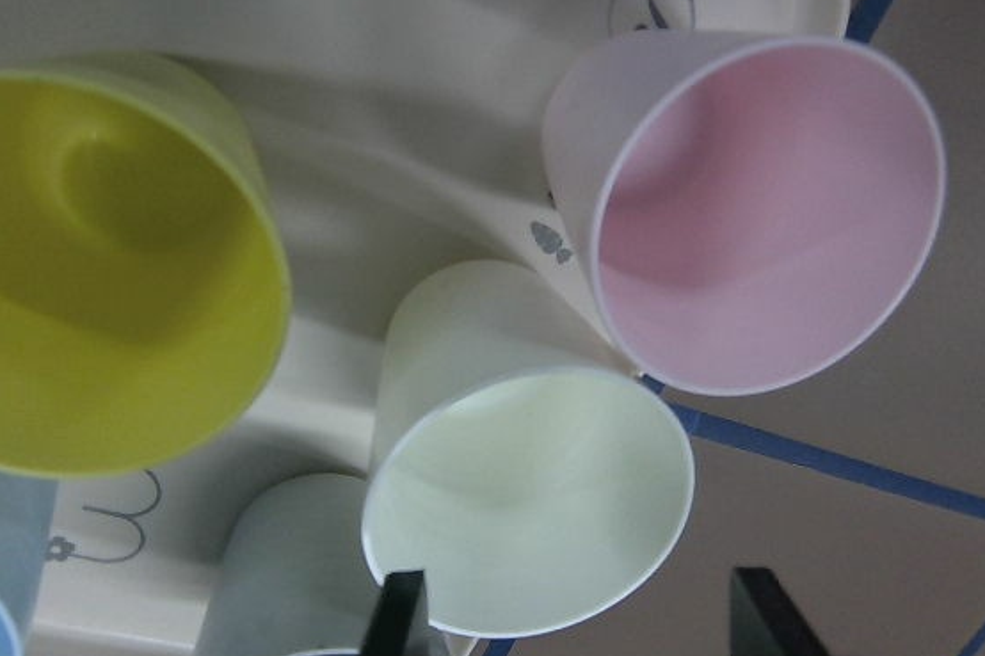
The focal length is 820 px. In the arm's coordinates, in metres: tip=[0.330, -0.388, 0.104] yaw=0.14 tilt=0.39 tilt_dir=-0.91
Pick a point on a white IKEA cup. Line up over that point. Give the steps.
White IKEA cup: at (582, 525)
Where the gripper would land: (494, 385)
Error right in the picture ~ 0.017 m
Error up in the picture ~ -0.026 m
Picture right, in the arm's axes = (cos(yaw), sin(yaw)) = (cos(0.14), sin(0.14)) = (0.990, 0.140)
Picture up, in the arm's axes = (-sin(yaw), cos(yaw)) = (-0.140, 0.990)
Move = error right * picture right + error up * picture up = 0.017 * (0.990, 0.140) + (-0.026) * (-0.140, 0.990) = (0.020, -0.023) m
New position = tip + move = (0.330, -0.388) + (0.020, -0.023) = (0.350, -0.411) m
Length of the move = sqrt(0.020**2 + (-0.023)**2) = 0.030 m
Lined up before the move (within 0.02 m)? 0.030 >= 0.02, so no
